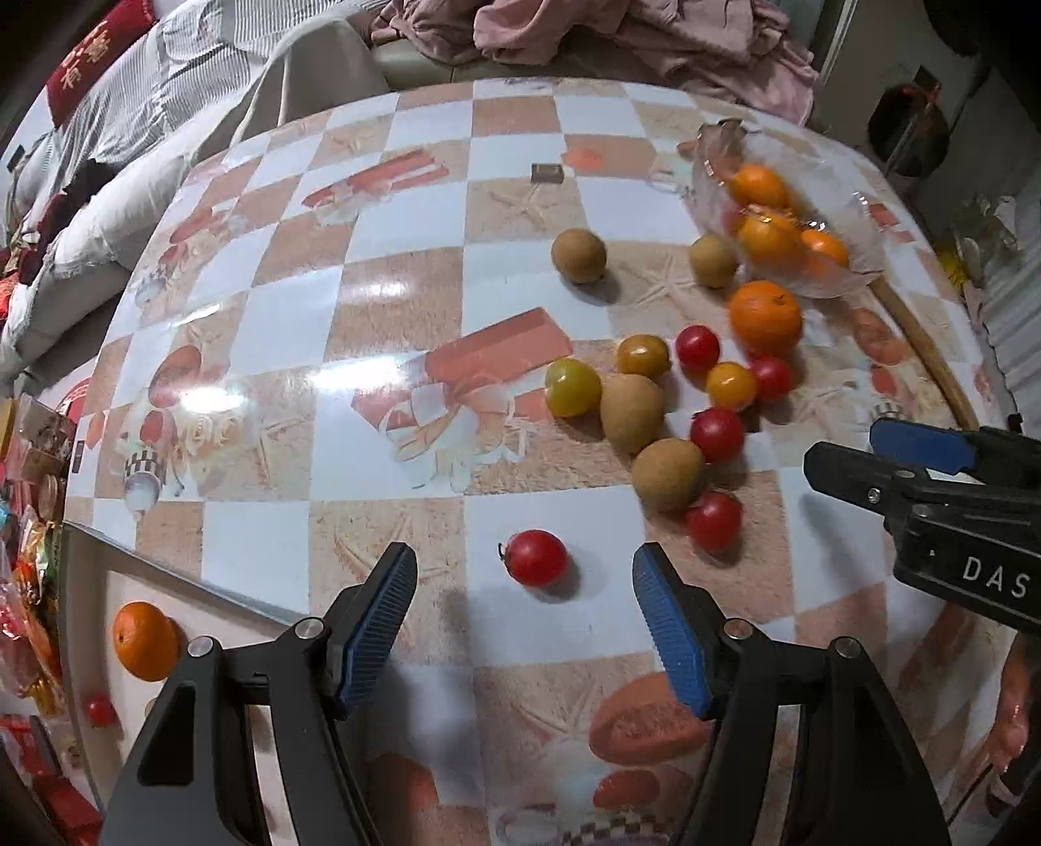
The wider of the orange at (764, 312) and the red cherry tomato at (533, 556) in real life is the orange.
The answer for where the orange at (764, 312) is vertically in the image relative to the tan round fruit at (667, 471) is up.
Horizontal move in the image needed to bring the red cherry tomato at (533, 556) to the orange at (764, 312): right.
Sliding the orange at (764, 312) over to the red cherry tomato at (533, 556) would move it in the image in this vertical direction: down.
